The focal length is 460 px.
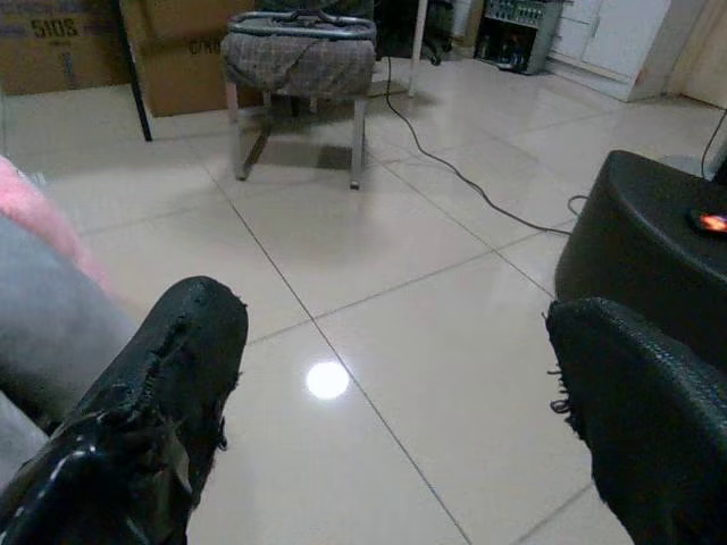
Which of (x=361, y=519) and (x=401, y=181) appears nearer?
(x=361, y=519)

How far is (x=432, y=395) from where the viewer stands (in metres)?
0.893

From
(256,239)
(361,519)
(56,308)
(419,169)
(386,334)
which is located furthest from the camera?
(419,169)

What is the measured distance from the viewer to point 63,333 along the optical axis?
1.895ft

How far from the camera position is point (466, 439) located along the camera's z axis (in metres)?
0.829

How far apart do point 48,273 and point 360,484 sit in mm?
559

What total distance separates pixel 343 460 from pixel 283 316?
1.153ft

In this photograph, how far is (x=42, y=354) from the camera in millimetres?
548

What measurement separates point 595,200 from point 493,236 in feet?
1.073

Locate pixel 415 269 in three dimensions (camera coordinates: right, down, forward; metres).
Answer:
(0.135, 0.001, 1.163)

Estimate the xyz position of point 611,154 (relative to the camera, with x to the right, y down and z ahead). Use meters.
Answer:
(0.563, -0.258, 1.035)

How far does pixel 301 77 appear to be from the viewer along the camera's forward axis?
1.220 m

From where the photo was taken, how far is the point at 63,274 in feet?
2.085

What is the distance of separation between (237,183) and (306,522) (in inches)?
40.31

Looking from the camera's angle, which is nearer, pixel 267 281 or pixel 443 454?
pixel 443 454

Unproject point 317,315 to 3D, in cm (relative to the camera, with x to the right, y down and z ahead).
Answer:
(-9.8, 10.2, 103.0)

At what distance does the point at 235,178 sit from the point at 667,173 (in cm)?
115.8

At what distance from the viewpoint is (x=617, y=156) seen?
102.6cm

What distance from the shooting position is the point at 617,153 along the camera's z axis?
1036mm

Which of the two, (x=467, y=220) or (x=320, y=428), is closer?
(x=320, y=428)

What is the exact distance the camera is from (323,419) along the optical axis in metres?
0.843

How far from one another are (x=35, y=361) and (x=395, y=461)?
1.814 ft

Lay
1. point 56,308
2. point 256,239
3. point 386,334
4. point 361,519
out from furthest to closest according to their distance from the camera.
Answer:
1. point 256,239
2. point 386,334
3. point 361,519
4. point 56,308
